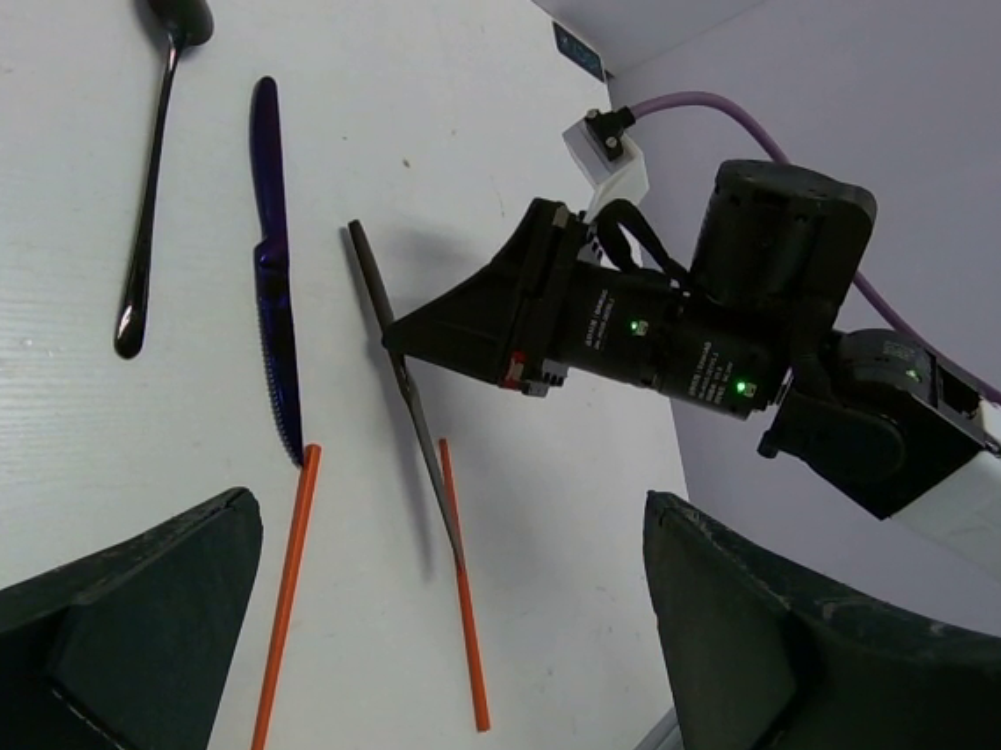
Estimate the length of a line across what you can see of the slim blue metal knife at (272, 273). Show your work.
True span ≈ 20.3 cm
Endpoints: (259, 82), (285, 448)
Span in the image = √((285 − 259)² + (448 − 82)²) = 367 px
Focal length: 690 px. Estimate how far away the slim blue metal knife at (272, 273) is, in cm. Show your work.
Distance = focal length × true span ÷ span in the image = 690 × 20.3 ÷ 367 = 38.2 cm
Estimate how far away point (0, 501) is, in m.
0.25
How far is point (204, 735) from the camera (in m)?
0.12
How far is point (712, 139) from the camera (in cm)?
78.7
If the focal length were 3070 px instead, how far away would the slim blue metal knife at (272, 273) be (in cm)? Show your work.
Distance = focal length × true span ÷ span in the image = 3070 × 20.3 ÷ 367 = 169.8 cm
